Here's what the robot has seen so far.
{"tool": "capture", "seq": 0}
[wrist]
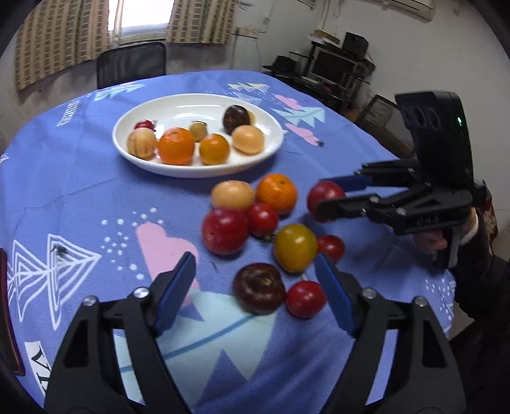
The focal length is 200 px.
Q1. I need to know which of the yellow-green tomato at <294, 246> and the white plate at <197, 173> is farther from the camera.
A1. white plate

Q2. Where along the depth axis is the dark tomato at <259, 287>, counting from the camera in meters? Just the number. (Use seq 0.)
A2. 0.130

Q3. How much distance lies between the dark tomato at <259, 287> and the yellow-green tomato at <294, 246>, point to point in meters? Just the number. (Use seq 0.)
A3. 0.043

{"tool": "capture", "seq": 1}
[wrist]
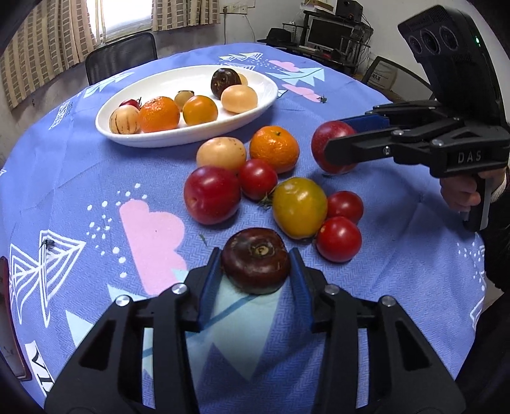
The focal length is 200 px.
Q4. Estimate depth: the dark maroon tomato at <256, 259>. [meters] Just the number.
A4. 0.103

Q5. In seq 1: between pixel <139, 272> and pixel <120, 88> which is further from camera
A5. pixel <120, 88>

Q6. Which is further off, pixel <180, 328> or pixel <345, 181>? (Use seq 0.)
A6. pixel <345, 181>

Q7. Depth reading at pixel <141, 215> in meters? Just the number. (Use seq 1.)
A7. 0.139

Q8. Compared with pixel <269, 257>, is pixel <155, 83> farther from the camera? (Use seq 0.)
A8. yes

